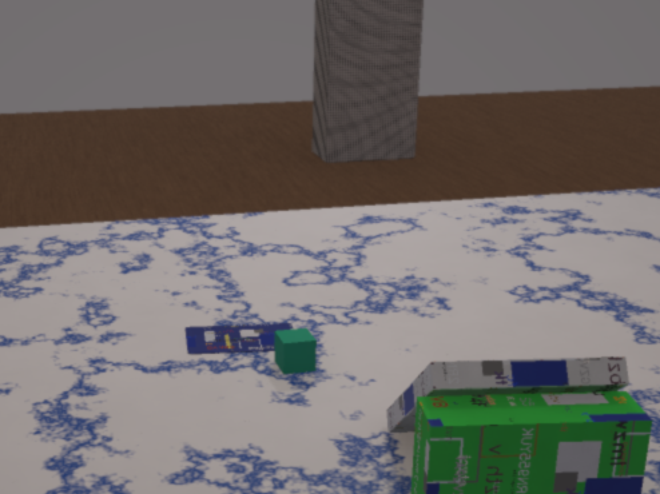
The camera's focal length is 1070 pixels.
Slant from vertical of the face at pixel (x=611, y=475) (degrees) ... 0
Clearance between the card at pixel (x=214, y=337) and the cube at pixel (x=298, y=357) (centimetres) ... 1.6
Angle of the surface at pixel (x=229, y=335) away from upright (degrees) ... 90
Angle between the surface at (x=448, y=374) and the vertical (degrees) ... 37
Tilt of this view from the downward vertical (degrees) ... 72
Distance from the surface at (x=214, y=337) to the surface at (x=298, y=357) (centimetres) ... 9.2
